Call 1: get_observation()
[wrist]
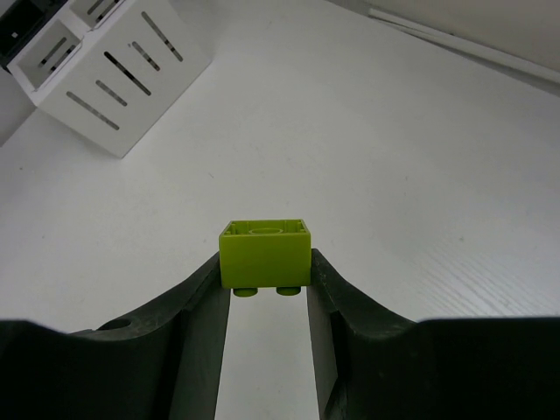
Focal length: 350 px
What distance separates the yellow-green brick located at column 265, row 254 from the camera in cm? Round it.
The picture puts the yellow-green brick located at column 265, row 254 at a depth of 12 centimetres.
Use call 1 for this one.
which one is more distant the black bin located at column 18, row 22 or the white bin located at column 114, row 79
Between the white bin located at column 114, row 79 and the black bin located at column 18, row 22, the one that lies farther from the camera is the black bin.
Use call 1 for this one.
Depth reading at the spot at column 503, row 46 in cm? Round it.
From the lens, the spot at column 503, row 46 is about 36 centimetres away.
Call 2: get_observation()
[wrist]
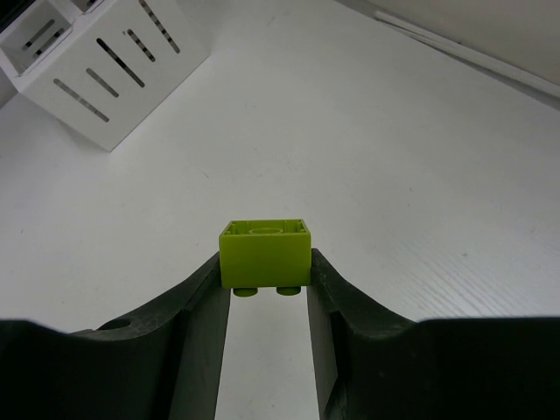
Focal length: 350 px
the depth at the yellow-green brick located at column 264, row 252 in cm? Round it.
The z-distance from the camera to the yellow-green brick located at column 264, row 252 is 12 centimetres.
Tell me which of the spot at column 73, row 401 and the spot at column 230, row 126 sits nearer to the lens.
Of the spot at column 73, row 401 and the spot at column 230, row 126, the lower depth value goes to the spot at column 73, row 401.
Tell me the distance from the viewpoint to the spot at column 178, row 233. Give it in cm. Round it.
In this image, the depth of the spot at column 178, row 233 is roughly 39 centimetres.
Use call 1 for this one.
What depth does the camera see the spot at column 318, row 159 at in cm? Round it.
Judging by eye, the spot at column 318, row 159 is 38 centimetres from the camera.
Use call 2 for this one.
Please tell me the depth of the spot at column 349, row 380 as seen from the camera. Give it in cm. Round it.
The estimated depth of the spot at column 349, row 380 from the camera is 6 centimetres.
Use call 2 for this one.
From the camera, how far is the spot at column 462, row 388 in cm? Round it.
The range from the camera to the spot at column 462, row 388 is 3 centimetres.
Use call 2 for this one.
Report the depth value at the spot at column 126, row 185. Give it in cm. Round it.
The camera sees the spot at column 126, row 185 at a depth of 43 centimetres.
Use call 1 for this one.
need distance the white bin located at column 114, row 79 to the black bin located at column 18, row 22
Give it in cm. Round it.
The Euclidean distance from the white bin located at column 114, row 79 to the black bin located at column 18, row 22 measures 21 centimetres.
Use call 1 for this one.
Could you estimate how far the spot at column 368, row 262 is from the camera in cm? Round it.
The camera sees the spot at column 368, row 262 at a depth of 33 centimetres.
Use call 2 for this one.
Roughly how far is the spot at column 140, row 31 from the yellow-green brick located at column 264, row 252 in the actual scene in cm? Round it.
The segment joining the spot at column 140, row 31 and the yellow-green brick located at column 264, row 252 has a length of 37 centimetres.
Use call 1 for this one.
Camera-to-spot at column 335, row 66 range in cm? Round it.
Along the camera's viewing axis, the spot at column 335, row 66 is 41 centimetres out.
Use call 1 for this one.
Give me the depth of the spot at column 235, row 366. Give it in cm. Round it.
From the lens, the spot at column 235, row 366 is about 34 centimetres away.
